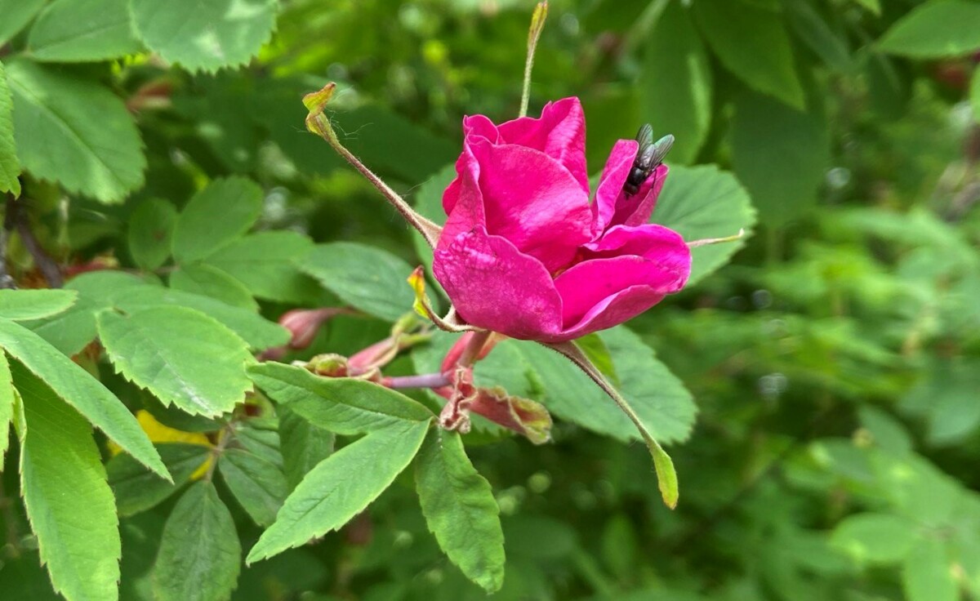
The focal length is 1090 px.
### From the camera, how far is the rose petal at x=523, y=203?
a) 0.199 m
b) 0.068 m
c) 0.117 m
c

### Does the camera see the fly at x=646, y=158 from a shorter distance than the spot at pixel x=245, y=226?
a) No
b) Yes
b

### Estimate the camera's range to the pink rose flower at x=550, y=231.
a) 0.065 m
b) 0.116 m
b

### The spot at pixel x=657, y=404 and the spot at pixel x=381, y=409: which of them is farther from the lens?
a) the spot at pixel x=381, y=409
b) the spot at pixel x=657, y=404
b

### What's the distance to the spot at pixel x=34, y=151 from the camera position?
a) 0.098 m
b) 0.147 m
b

